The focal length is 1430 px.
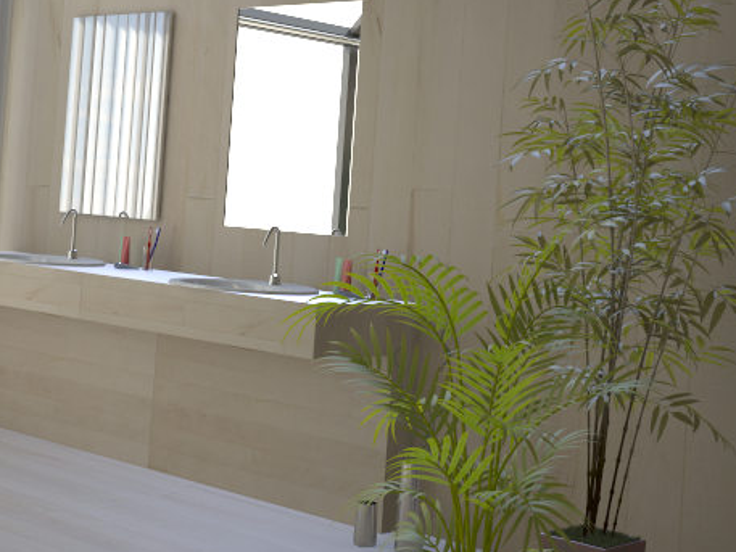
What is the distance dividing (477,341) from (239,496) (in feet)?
3.74

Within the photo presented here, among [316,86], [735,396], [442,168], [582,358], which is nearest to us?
[735,396]

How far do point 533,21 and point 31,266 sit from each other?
2217mm

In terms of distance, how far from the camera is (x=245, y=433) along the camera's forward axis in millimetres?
5328

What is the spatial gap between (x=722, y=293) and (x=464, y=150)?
4.12ft

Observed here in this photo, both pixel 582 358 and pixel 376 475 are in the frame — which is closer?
pixel 582 358

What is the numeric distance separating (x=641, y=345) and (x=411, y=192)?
1.02m

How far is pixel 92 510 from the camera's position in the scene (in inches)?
192

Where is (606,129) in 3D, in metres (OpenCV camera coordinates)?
(0.62, -0.38, 3.75)

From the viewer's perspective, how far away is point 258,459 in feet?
17.3

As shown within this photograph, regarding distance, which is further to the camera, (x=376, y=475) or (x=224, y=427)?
(x=224, y=427)

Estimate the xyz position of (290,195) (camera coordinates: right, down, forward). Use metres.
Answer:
(-0.29, -0.31, 5.38)

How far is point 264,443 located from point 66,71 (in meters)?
2.08

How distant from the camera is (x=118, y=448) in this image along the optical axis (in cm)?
581

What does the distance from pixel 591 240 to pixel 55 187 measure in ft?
11.4

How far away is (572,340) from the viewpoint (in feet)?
11.6

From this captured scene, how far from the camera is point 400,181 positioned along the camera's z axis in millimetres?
5031

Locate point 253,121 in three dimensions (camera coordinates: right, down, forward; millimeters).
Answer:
(-446, -603, 5515)

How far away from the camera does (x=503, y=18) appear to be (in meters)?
4.75

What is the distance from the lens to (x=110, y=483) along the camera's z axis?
211 inches

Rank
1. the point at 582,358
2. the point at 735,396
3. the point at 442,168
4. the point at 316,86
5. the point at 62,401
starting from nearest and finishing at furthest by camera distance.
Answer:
the point at 735,396 < the point at 582,358 < the point at 442,168 < the point at 316,86 < the point at 62,401

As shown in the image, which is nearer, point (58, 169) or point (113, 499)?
point (113, 499)

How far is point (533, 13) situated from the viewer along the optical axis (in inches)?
184
